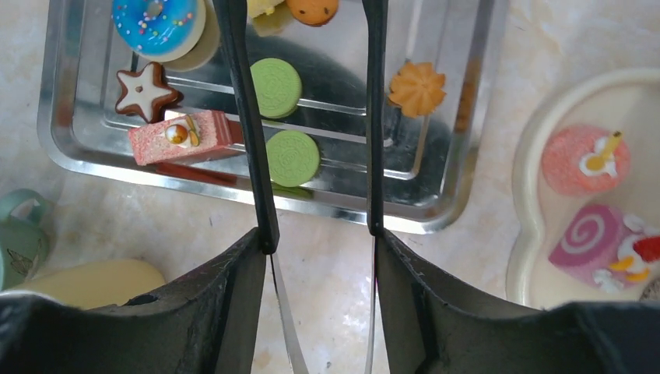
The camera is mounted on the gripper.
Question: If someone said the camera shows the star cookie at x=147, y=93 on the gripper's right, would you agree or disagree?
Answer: Disagree.

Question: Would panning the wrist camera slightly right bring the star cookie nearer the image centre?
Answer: No.

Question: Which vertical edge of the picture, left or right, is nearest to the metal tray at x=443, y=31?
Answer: Right.

